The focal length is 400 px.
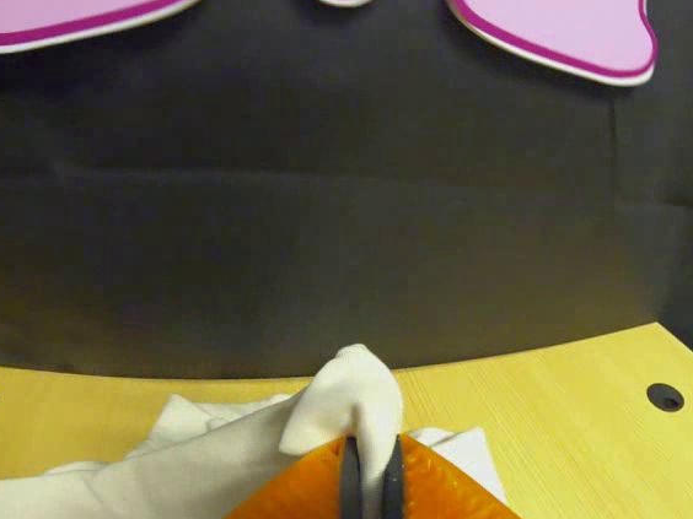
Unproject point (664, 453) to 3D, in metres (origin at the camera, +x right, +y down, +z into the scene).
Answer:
(0.329, 0.234, 0.263)

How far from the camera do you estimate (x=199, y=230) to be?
0.816ft

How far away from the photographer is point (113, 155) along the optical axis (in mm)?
203

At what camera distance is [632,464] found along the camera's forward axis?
26.0 cm

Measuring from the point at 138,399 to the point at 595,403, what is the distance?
1.589 ft

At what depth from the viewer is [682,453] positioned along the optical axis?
25.5 cm

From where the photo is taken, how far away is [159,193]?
0.742 ft

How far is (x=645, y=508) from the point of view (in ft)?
0.68

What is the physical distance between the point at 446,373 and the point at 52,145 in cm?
41.8

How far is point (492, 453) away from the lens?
294mm

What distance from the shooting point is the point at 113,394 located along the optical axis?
33.8 cm

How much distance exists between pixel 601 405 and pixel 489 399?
0.14m

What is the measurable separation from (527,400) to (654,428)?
0.17 meters

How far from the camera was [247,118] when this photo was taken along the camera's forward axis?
204 mm

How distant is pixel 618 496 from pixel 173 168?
0.47m

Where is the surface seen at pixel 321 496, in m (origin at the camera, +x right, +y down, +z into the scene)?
(-0.008, 0.073, 0.089)

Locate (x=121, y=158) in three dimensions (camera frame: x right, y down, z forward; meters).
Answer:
(-0.139, -0.070, 0.206)
